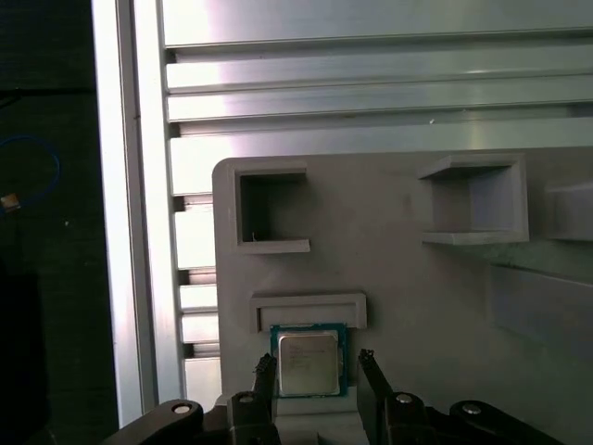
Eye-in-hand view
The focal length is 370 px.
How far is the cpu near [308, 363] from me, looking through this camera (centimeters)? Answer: Approximately 17.8 cm.
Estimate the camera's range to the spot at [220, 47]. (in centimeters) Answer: I'd estimate 19.8 cm.
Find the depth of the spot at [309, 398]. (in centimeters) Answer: Roughly 18.3 cm from the viewpoint.
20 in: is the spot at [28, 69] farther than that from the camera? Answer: Yes
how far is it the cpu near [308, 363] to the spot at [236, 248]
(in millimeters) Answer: Roughly 70 mm.
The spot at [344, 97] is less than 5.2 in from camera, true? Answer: No
